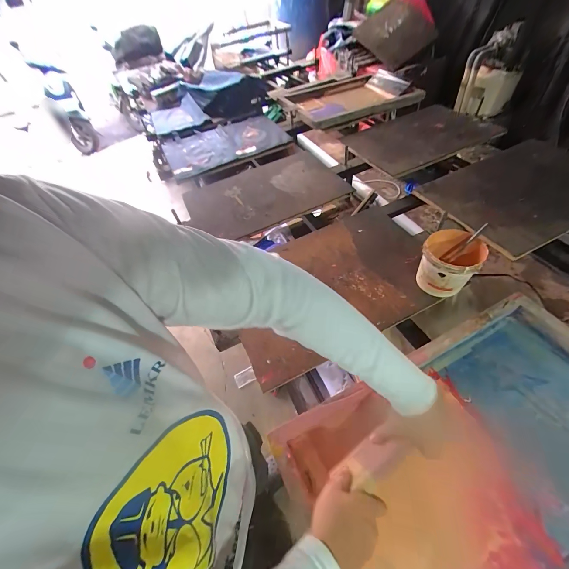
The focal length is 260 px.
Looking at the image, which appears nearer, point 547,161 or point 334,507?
point 334,507

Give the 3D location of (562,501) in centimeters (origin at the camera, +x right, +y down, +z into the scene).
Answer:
(45.0, 35.1, 42.4)

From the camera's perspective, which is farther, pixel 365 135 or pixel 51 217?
pixel 365 135

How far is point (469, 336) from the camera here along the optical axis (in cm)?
59.2

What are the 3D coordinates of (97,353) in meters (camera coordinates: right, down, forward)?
(-0.139, 0.051, 0.194)

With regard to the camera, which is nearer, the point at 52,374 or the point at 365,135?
the point at 52,374

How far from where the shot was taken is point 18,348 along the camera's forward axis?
158mm

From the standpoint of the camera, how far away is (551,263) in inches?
68.44

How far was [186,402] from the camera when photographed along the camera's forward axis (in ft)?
0.898

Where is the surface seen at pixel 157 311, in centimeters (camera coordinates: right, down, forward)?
(-12.3, 2.6, 25.3)

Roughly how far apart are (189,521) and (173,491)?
0.167 ft

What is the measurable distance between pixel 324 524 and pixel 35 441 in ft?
1.166

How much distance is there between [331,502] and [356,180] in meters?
2.373

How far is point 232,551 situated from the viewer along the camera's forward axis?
34.8 cm

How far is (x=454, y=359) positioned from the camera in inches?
22.93

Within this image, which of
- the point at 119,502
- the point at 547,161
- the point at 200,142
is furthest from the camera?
the point at 200,142

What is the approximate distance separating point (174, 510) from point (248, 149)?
1.337m

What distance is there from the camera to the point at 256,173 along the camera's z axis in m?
1.234

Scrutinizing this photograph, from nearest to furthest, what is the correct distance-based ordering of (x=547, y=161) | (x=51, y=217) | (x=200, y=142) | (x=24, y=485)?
(x=24, y=485) < (x=51, y=217) < (x=547, y=161) < (x=200, y=142)

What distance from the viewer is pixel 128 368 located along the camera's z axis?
217 millimetres

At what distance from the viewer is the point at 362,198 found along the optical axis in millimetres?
2243

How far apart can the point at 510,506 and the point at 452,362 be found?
9.59 inches

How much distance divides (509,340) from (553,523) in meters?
0.318
